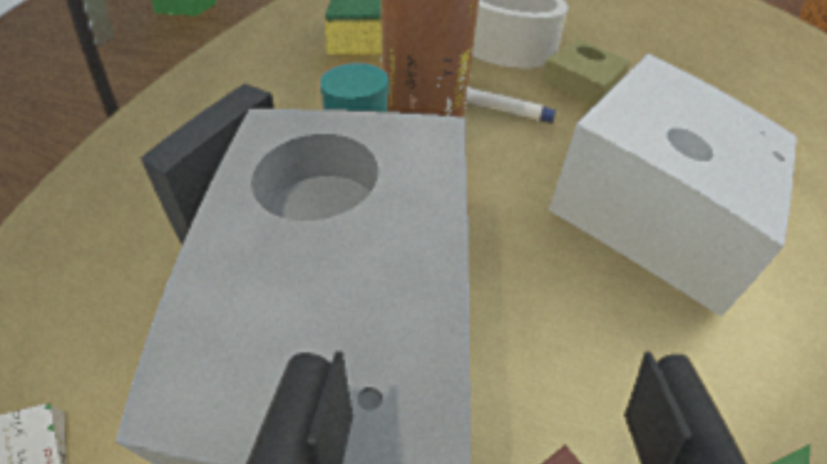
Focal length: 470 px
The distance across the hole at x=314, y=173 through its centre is 4.8 cm.
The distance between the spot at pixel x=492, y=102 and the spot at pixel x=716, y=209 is 17.8 cm.
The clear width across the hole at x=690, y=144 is 2.8 cm.
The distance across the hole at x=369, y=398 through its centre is 0.7 cm.
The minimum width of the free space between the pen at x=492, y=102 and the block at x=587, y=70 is 4.4 cm.
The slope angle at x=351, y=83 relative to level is 0°.
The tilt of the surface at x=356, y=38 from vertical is 0°.
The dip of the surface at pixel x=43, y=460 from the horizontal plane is 13°.
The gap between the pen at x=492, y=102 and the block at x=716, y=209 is 3.8 cm.
